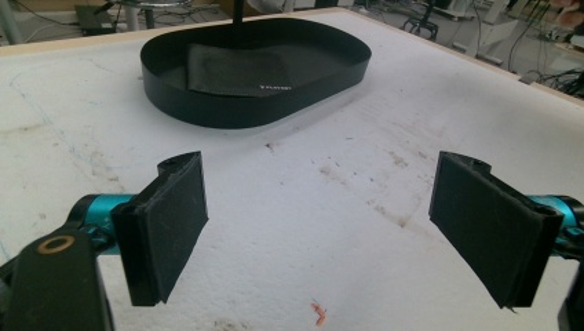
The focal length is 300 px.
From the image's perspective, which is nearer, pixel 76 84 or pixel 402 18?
pixel 76 84

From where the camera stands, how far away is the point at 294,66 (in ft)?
1.261

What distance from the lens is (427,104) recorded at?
1.225ft

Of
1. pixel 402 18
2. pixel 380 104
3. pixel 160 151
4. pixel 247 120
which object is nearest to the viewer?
pixel 160 151

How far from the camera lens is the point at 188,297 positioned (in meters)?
0.149

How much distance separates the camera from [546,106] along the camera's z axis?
17.59 inches

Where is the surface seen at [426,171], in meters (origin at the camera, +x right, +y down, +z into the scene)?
(0.119, 0.005, 0.266)

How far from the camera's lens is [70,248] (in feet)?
0.194

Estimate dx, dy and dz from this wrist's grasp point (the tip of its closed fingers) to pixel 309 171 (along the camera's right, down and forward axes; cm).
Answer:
(0.4, -0.3, 12.3)

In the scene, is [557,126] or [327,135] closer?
[327,135]

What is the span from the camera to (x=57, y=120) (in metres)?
0.229

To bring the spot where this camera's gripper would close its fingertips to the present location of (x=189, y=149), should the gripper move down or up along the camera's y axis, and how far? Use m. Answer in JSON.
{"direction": "up", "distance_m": 0.020}

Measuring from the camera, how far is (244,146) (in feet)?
0.803

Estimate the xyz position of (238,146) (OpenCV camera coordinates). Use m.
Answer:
(-0.043, -0.015, 0.244)

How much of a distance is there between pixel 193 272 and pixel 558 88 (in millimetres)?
3016

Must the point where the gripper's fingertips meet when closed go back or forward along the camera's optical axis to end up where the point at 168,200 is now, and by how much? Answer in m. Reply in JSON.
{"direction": "back", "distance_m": 0.037}

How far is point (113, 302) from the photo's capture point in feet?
0.461

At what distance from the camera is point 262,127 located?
27.1 centimetres

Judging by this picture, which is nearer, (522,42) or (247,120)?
(247,120)

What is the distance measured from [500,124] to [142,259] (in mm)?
427

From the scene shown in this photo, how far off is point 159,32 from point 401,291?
0.437 metres

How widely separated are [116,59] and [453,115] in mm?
392

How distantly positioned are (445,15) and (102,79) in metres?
4.090

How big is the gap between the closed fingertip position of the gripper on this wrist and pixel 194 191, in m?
0.045

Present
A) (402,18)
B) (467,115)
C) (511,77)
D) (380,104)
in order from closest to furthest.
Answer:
(380,104)
(467,115)
(511,77)
(402,18)

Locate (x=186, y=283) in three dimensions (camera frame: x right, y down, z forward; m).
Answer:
(-0.055, 0.061, 0.154)

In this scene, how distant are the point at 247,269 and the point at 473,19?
13.657ft
